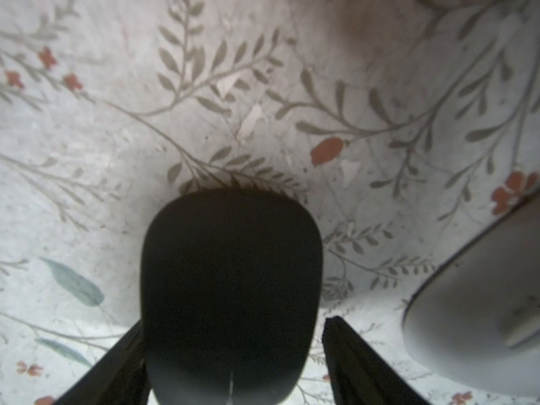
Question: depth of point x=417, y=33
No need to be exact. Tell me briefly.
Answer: Maybe 0.07 m.

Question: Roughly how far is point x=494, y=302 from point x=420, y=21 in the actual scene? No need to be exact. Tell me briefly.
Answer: 0.09 m or so.

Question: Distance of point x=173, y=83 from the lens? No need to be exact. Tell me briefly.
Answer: Depth: 0.06 m.

